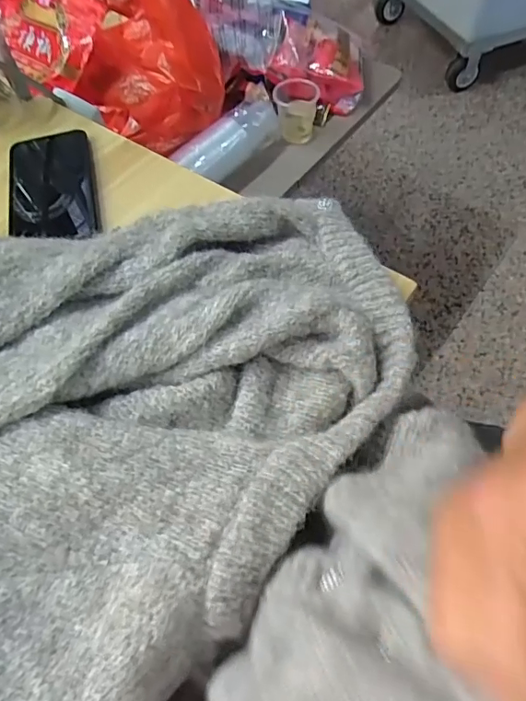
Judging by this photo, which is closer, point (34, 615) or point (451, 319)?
point (34, 615)

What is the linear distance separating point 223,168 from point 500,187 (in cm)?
99.6

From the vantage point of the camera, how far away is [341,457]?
0.31m

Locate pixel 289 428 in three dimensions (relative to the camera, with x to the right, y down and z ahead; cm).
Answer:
(1.8, 5.2, 35.0)

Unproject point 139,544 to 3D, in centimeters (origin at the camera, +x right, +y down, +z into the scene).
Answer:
(-7.1, 11.2, 31.0)

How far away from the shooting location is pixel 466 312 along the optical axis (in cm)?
119.1

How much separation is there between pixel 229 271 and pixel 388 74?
629 mm

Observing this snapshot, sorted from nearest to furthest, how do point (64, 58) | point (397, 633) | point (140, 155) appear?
point (397, 633), point (140, 155), point (64, 58)

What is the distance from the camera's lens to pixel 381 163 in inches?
57.37

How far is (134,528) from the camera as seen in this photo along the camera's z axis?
0.31m

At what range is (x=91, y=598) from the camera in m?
0.31

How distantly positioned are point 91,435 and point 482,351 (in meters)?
1.01

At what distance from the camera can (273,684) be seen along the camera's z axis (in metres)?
0.24

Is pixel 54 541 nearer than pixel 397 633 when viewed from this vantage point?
No

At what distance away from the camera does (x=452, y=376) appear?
3.678 ft

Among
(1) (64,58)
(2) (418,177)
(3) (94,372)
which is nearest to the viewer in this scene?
(3) (94,372)

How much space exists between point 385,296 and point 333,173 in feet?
3.87

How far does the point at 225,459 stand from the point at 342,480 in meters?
0.07

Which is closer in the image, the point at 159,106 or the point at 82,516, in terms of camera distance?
the point at 82,516

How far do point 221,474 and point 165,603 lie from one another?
73mm

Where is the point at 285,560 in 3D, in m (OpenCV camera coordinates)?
(0.013, 0.121, 0.306)

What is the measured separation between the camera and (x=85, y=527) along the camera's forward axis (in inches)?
12.47

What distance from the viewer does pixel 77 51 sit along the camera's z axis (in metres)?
0.64
